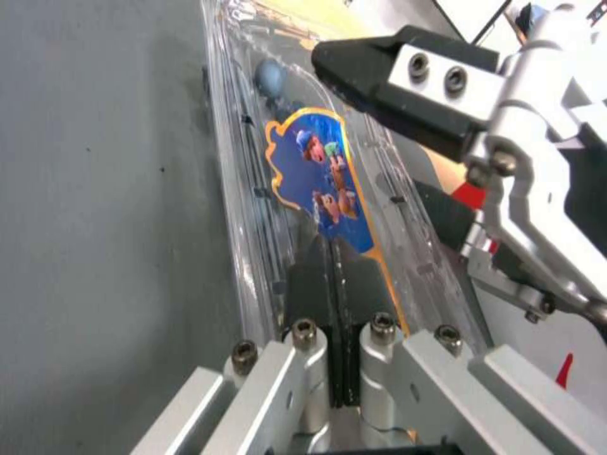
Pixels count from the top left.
- How far from the camera would you say pixel (492, 316) is? Measure in centimeters. Roughly is fine. Don't use digits.
- Twenty-nine centimetres.
- Pixel (358, 197) is how far from pixel (469, 54)? Measure in centimeters. Roughly is fine. Don't use digits.
- Eight centimetres.
- What's the distance to pixel (481, 100) from the camera position? Measure in centimeters. Roughly is fine. Don't use digits.
- Eight centimetres.
- I'd like the distance from the camera to pixel (423, 109). Measure in centimeters. Roughly is fine. Don't use digits.
- Nine centimetres.
- In the actual world, pixel (492, 316) is how far from pixel (423, 109)? Measure in centimeters. Roughly is fine. Don't use digits.
- Twenty-seven centimetres.
- Range to pixel (112, 22)? Measure in centimeters. Roughly is fine. Don't use digits.
- Seventeen centimetres.
